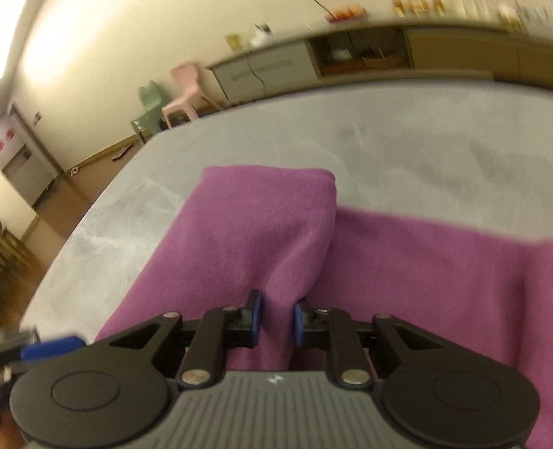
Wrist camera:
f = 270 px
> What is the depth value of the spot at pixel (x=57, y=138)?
2.99 m
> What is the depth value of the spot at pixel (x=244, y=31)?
1.44 m
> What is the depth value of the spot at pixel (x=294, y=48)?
1.14 m
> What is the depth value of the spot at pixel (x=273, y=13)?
1.28 m
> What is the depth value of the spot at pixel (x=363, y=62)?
1.12 m
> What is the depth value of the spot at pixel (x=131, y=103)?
2.21 m
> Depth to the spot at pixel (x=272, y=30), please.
1.38 m
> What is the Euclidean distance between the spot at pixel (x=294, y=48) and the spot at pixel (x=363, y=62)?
0.35 m
